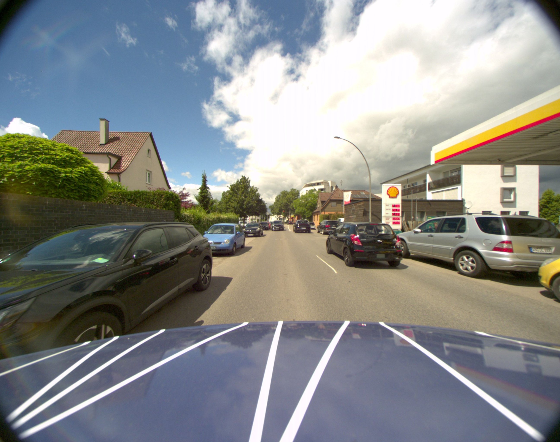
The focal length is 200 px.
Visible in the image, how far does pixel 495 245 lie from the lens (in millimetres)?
4788

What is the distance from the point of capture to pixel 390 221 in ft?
62.1

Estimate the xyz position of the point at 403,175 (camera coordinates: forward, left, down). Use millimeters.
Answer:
(33564, -20796, -8140)

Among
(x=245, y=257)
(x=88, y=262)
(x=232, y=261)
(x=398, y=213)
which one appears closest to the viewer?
(x=88, y=262)

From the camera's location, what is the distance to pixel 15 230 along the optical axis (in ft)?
13.3

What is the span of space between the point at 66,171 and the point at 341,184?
1809 inches

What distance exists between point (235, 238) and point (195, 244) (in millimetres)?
4902

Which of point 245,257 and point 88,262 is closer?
point 88,262

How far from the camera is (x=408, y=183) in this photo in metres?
33.9

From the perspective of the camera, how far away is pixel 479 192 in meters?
21.8

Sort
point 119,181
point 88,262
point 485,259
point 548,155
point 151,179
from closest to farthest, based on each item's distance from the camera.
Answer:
point 88,262
point 485,259
point 548,155
point 119,181
point 151,179

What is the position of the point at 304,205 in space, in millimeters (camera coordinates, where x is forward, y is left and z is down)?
(53745, -6304, -4835)

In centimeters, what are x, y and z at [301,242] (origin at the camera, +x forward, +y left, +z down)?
(1465, -154, 144)

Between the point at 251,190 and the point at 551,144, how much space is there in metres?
29.4

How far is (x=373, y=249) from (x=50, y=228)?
8014mm

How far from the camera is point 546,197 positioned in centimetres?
3544

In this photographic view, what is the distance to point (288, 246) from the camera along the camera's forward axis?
12492 millimetres

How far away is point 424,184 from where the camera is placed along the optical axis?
2781cm

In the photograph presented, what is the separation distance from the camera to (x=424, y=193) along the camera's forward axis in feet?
96.2

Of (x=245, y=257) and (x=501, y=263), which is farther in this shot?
(x=245, y=257)

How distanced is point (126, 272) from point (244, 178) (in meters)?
33.2

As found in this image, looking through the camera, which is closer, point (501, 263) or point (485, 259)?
point (501, 263)

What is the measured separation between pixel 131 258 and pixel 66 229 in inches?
100
